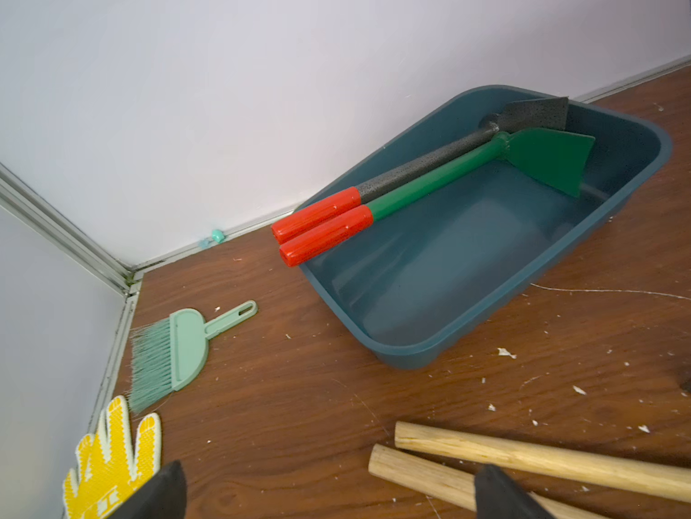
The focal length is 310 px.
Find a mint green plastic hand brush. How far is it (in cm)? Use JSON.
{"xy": [169, 345], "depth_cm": 42.1}
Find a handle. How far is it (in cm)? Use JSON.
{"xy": [242, 312], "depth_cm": 42.3}
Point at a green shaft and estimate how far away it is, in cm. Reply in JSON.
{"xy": [445, 174], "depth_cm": 37.8}
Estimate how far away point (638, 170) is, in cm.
30.0
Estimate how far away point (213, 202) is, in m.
0.514
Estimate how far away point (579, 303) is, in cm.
29.8
